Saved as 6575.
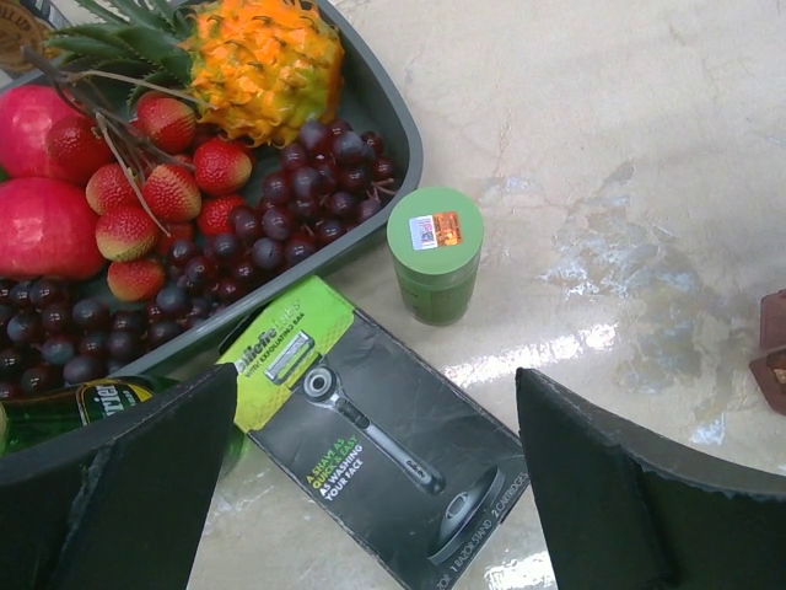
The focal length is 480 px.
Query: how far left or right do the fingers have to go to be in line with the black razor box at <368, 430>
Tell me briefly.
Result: 9 mm to the left, more or less.
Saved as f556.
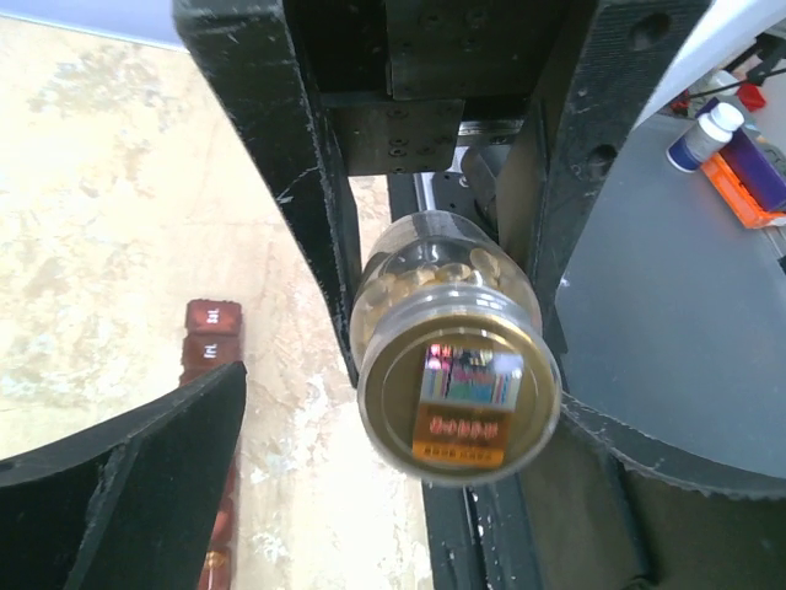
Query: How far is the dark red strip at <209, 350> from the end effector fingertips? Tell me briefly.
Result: Estimated at 239 mm.
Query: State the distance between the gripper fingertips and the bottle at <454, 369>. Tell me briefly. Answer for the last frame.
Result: Looks like 60 mm.
